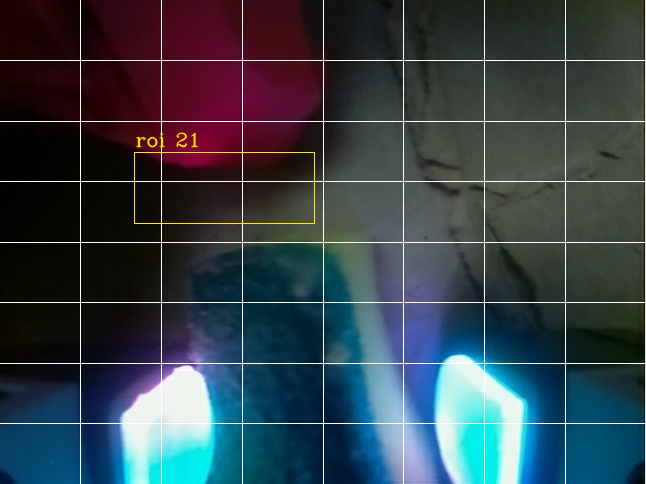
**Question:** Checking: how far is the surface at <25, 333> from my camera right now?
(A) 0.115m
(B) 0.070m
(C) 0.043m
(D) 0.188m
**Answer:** (B)

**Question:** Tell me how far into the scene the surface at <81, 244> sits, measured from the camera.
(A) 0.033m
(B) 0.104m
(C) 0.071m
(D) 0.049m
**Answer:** (C)

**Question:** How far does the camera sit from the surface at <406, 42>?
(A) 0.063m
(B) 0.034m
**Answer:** (A)

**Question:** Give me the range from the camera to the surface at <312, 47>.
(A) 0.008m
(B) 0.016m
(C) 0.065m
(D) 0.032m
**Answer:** (C)

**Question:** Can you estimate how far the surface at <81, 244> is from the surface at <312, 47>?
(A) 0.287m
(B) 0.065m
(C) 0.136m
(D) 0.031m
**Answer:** (B)

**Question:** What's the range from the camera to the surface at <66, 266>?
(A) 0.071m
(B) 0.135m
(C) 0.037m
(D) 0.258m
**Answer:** (A)

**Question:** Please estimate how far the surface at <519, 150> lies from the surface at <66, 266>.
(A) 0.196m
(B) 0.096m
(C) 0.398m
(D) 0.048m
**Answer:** (B)

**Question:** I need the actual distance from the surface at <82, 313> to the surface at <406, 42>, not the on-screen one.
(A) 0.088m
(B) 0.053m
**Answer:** (A)

